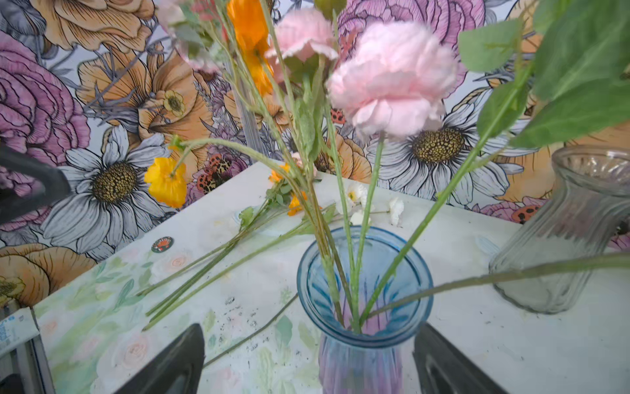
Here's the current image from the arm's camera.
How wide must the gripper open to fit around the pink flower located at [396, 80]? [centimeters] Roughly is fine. It measures about 7 cm.
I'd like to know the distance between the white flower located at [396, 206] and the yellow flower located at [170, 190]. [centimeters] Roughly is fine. Somewhere around 43 cm.
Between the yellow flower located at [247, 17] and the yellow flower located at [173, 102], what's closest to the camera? The yellow flower located at [247, 17] is closer.
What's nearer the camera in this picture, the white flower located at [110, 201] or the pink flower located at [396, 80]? The pink flower is the nearer one.
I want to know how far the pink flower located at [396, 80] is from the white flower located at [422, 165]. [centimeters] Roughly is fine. The distance is about 49 cm.
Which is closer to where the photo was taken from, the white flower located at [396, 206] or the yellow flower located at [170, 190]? The yellow flower is closest.
